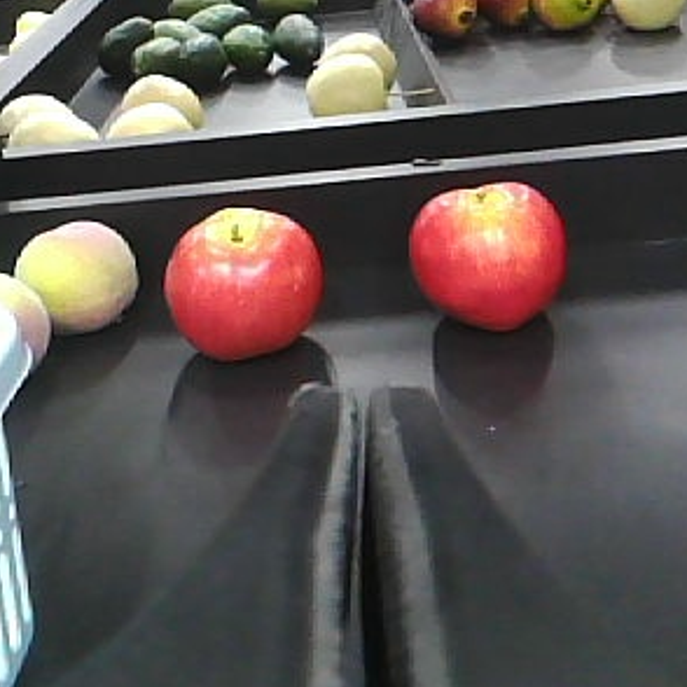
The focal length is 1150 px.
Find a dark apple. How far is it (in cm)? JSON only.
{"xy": [491, 241], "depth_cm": 68.8}
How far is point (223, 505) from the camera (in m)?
0.585
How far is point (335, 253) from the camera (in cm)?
82.5
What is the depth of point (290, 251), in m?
0.702
